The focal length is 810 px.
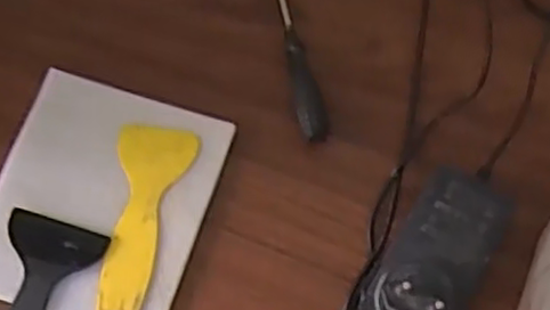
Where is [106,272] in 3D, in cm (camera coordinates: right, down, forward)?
(-9.4, 6.6, 45.9)

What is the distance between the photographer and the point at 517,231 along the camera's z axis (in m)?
0.462

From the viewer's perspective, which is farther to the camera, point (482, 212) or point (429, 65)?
point (429, 65)

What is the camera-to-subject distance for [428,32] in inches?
19.50

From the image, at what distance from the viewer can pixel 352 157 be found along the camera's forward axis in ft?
1.582

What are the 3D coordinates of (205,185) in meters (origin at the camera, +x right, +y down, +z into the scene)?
(-0.041, 0.018, 0.478)

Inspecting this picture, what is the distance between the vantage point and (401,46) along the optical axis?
50.0 cm

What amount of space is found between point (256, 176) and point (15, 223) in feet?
0.456

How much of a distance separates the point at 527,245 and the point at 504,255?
16mm

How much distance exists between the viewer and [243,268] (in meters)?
0.466

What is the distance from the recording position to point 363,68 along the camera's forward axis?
49.8 centimetres

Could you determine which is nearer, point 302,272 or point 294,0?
point 302,272

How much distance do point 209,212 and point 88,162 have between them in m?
0.076

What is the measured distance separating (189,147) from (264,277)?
0.088 m

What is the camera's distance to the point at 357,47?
50.2cm

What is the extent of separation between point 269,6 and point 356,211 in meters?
0.141

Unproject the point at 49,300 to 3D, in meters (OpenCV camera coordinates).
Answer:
(-0.125, 0.081, 0.456)

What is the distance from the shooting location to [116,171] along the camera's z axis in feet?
1.563

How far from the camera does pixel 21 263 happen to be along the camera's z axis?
0.462 metres

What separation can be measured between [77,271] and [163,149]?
0.278 ft
